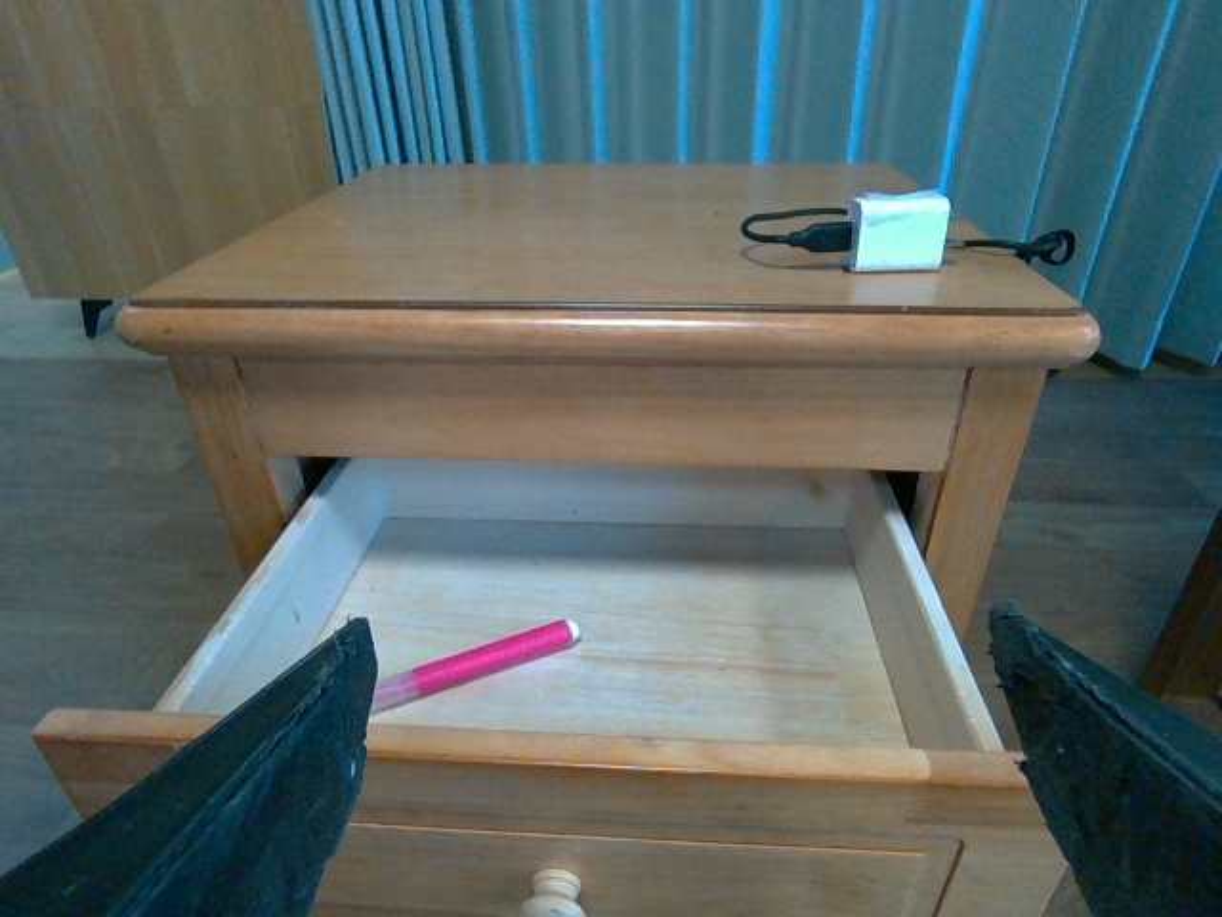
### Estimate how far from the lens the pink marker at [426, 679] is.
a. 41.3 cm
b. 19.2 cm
a.

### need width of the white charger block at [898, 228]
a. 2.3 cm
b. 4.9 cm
b.

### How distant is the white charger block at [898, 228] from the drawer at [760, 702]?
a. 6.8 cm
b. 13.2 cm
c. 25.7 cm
c.

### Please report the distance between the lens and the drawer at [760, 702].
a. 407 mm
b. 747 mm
a.

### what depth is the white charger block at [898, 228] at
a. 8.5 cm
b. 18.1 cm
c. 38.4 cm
c.

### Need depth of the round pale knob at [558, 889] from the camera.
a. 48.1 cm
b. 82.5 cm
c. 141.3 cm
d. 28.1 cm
d.

